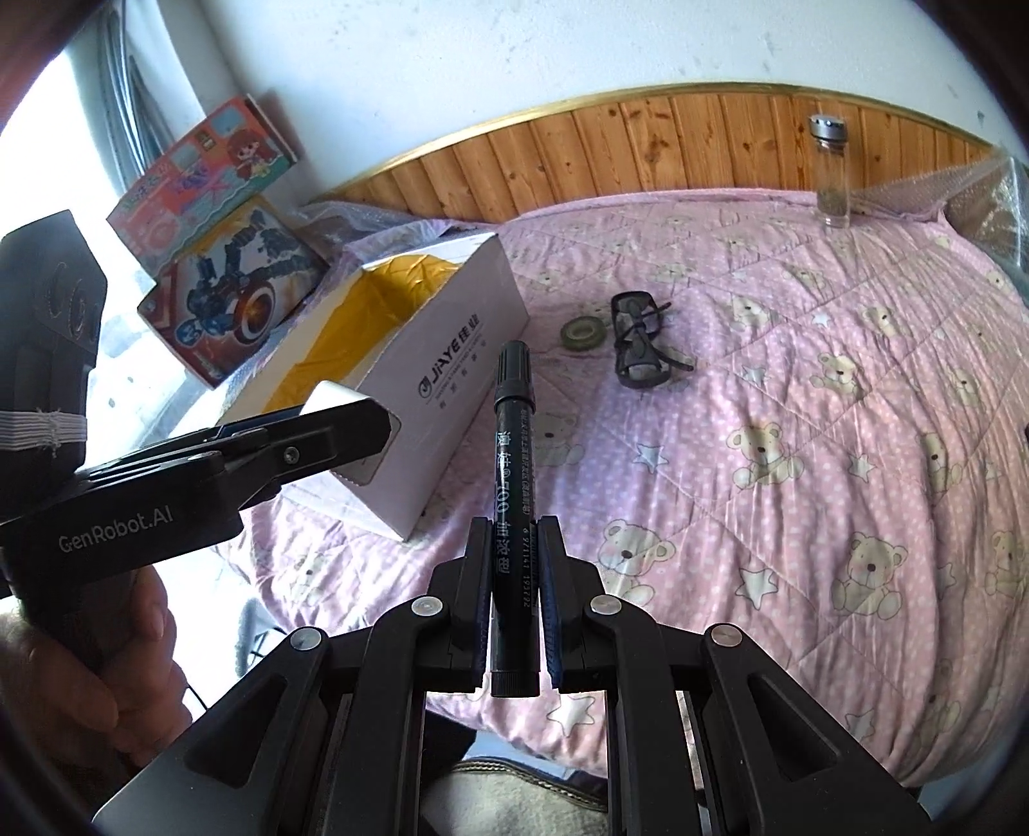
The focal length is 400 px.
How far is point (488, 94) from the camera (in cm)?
57.6
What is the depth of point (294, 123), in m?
0.711
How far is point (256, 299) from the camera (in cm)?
79.8
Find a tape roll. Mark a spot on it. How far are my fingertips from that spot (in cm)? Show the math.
Where the fingertips would meet: pixel (512, 536), depth ≈ 12.9 cm
Tape roll: pixel (584, 332), depth ≈ 41.3 cm
Forward = object depth - fingertip depth = 41.3 - 12.9 = 28.4 cm
Right of the fingertips ≈ 7.9 cm
Down from the fingertips ≈ -13.8 cm
Total distance = √(forward² + right² + down²) = √(28.4² + 7.9² + (-13.8)²) = 32.5 cm
